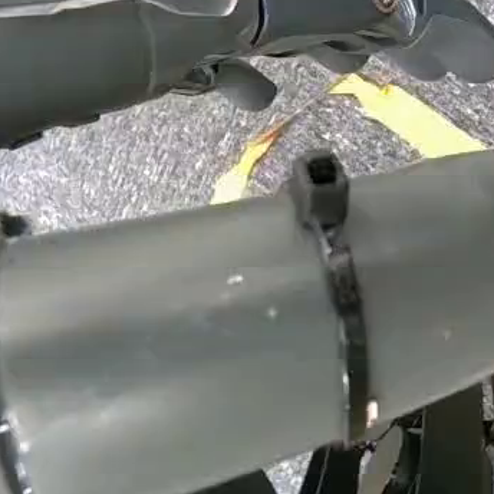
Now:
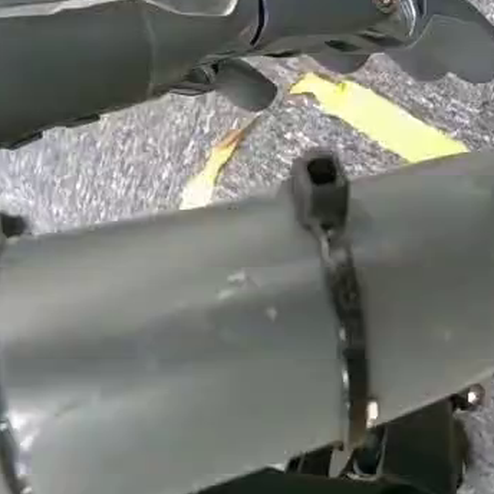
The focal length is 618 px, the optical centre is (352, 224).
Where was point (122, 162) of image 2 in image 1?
[156, 148]
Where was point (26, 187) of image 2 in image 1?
[59, 165]
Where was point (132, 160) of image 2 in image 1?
[167, 147]
